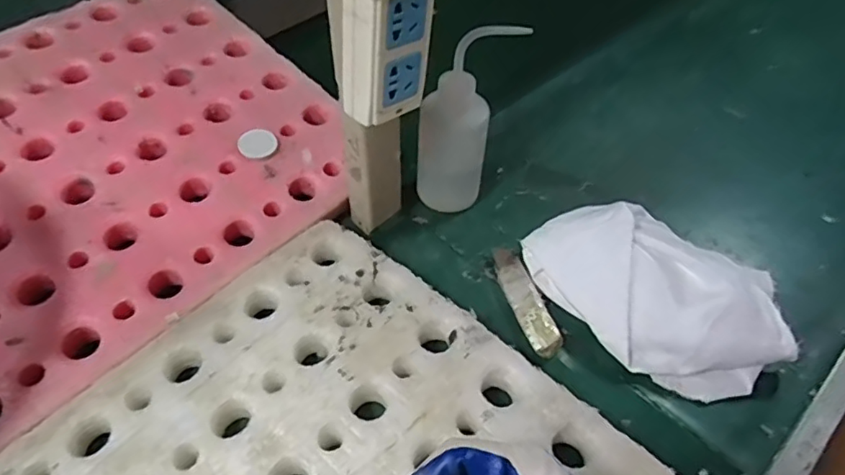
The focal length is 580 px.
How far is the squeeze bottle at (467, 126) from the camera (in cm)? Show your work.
Edge pixels: (492, 25), (429, 208)
Actual span ≈ 17.4 cm
Span in the image = √((492 − 429)² + (208 − 25)²) = 194 px
Distance = focal length × actual span / span in the image = 580 × 17.4 / 194 = 52.0 cm
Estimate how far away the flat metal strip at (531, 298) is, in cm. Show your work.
Edge pixels: (497, 249), (553, 355)
Actual span ≈ 10.3 cm
Span in the image = √((553 − 497)² + (355 − 249)²) = 120 px
Distance = focal length × actual span / span in the image = 580 × 10.3 / 120 = 49.8 cm
